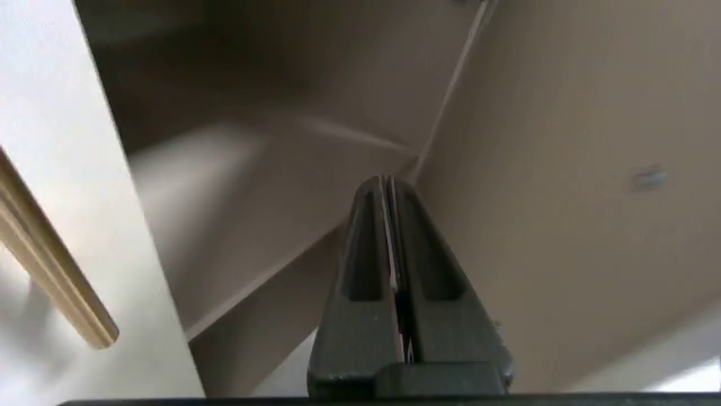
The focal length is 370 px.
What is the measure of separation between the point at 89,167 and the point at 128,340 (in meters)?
0.132

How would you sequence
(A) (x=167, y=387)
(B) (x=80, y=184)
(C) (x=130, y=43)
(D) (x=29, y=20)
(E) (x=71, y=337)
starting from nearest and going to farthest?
(D) (x=29, y=20)
(B) (x=80, y=184)
(E) (x=71, y=337)
(A) (x=167, y=387)
(C) (x=130, y=43)

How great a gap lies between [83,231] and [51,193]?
1.08 inches

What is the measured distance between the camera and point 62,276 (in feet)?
0.439

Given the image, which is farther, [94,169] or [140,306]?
[140,306]

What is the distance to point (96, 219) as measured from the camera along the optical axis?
160 millimetres

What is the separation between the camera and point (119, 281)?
19.3 cm

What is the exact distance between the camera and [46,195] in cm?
13.4

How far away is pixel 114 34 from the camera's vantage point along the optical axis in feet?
1.903

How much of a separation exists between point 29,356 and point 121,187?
95mm

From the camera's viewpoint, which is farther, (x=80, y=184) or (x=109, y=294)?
(x=109, y=294)

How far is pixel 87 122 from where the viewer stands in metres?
0.134

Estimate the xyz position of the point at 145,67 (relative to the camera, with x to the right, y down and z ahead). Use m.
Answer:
(-0.328, -0.218, 0.560)

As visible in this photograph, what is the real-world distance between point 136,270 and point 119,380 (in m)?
0.099

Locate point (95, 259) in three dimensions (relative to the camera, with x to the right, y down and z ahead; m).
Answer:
(-0.124, 0.024, 0.171)

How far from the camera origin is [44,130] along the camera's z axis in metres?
0.121

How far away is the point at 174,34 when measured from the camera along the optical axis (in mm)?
641

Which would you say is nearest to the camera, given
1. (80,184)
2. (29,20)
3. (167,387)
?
(29,20)

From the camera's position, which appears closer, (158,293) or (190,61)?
(158,293)

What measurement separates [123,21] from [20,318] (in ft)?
1.977

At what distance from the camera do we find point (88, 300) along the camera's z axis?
0.149m

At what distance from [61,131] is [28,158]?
0.013 m

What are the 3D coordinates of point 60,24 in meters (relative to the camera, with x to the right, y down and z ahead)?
(-0.091, -0.056, 0.111)
